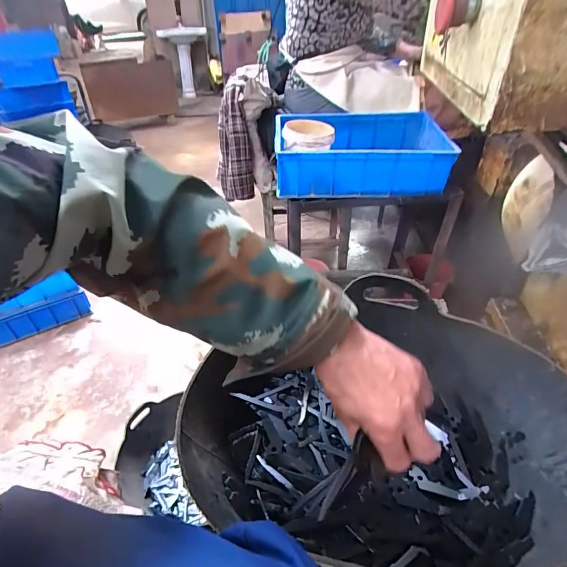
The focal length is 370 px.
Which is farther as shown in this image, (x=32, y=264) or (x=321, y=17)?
(x=321, y=17)

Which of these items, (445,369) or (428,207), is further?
(428,207)

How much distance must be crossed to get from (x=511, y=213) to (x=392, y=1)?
0.991 metres

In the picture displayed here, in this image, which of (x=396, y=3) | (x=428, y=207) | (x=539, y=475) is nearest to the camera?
(x=539, y=475)

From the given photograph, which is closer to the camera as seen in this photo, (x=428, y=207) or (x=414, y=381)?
(x=414, y=381)

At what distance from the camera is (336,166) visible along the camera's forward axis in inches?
44.05

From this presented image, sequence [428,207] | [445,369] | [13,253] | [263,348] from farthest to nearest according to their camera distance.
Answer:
[428,207] > [445,369] > [263,348] > [13,253]

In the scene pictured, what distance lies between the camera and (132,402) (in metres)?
1.423

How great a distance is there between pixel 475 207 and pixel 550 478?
4.364 ft

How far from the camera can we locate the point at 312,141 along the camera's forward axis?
1157 mm

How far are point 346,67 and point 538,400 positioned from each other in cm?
129.3

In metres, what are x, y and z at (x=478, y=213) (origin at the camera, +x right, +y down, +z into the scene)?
(0.768, -0.274, 1.555)

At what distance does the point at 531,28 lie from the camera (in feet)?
0.979

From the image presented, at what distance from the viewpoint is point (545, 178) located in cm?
65.4

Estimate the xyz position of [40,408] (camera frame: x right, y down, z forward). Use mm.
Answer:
(-993, 511, 1421)

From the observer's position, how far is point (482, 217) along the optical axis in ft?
5.065

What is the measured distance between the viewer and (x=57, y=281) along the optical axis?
160.3 cm

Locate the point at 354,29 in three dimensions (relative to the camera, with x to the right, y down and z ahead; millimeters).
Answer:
(244, -889, 1391)

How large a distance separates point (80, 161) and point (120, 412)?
4.509 feet

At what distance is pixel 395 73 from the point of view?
5.273 feet

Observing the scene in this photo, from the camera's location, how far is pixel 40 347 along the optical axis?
66.72 inches

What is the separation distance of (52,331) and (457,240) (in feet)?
6.398

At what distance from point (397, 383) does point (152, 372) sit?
4.584ft
